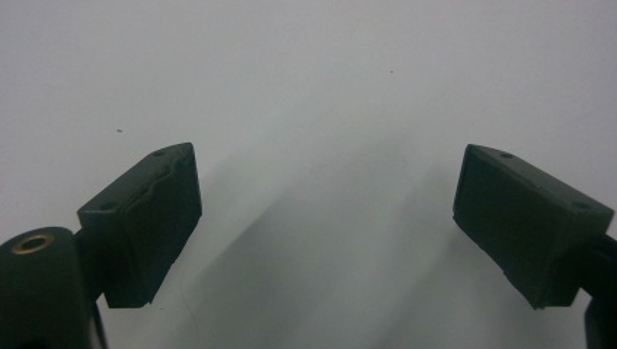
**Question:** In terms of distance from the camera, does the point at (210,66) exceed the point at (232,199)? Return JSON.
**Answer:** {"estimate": true}

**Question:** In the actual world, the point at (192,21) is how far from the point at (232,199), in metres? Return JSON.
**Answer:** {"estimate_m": 0.116}

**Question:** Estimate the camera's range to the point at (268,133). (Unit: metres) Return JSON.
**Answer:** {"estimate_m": 0.137}

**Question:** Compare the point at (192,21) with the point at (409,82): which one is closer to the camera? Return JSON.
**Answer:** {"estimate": "point at (409,82)"}

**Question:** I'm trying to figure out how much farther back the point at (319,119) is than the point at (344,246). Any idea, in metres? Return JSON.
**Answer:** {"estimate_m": 0.027}

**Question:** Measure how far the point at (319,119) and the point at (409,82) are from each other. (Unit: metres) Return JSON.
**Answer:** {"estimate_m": 0.045}

